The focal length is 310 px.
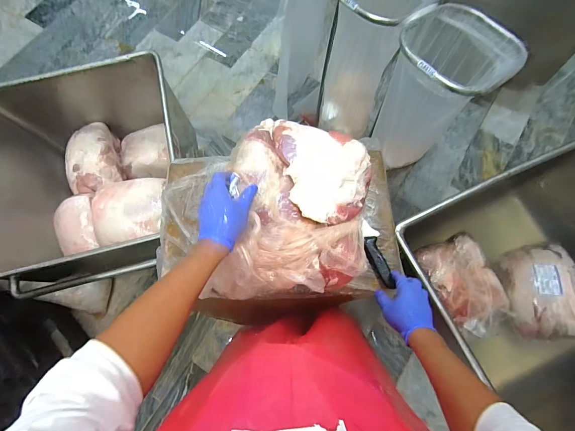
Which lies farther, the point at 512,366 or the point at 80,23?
the point at 80,23

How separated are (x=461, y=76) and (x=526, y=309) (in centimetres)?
80.3

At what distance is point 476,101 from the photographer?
5.395 ft

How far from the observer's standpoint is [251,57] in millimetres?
1744

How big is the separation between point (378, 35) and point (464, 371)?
3.014 feet

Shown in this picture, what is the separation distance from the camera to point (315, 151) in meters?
0.628

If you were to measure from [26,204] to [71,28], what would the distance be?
50.36 inches

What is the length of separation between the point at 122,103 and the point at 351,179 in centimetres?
106.2

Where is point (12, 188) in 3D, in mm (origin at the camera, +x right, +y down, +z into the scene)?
(-952, -95, 1056)

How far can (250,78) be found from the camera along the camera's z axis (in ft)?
5.652

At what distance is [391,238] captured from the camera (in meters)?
0.746

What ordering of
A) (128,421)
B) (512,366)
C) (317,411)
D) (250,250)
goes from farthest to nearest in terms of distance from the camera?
(512,366) → (250,250) → (128,421) → (317,411)

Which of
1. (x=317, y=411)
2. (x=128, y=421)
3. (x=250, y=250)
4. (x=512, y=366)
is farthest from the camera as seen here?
(x=512, y=366)

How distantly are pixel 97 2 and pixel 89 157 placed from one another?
1.297 metres

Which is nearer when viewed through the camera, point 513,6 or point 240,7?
point 513,6

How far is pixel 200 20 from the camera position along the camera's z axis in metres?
1.826

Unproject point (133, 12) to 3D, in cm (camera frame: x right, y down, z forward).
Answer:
(-92.3, -122.3, 183.6)

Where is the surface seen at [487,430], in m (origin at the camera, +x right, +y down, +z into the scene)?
(0.239, 0.257, 0.365)

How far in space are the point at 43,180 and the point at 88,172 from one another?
17.9 cm

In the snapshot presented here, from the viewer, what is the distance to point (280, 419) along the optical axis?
0.236 m

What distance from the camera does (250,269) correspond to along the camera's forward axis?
53.9 cm

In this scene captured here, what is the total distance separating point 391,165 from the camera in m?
1.465

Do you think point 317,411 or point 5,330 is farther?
point 5,330
